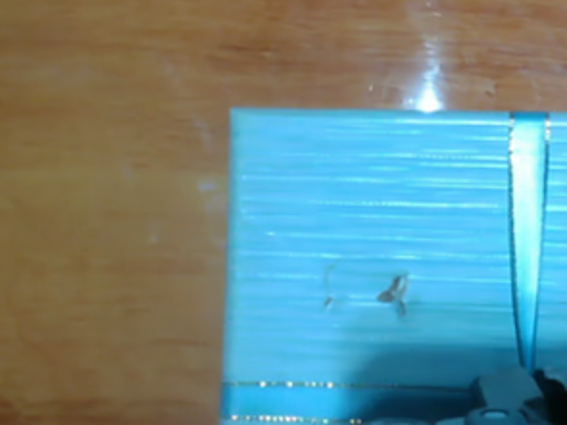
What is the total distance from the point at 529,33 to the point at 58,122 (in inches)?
6.82

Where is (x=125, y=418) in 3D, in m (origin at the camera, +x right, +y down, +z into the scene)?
(-0.056, 0.073, 0.320)

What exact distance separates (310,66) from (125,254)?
9.5 centimetres

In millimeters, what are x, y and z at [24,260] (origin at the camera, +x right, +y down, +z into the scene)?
(-93, 17, 328)

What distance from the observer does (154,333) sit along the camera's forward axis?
32.0 centimetres

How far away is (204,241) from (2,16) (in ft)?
0.36

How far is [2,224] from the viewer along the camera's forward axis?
0.33 meters

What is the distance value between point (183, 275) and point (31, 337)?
0.193 ft

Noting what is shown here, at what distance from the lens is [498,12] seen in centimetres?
30.5

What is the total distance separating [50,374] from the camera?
32.5cm

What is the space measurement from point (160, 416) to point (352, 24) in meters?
0.16

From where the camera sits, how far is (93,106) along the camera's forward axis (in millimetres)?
326

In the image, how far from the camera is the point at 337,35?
0.31 metres

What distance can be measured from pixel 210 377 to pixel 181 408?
0.01m

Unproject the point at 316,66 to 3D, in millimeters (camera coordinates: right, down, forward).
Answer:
(12, -53, 314)

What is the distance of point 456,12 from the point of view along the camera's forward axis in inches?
12.08

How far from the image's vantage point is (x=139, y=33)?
0.32 m

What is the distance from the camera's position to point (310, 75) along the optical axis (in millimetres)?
314
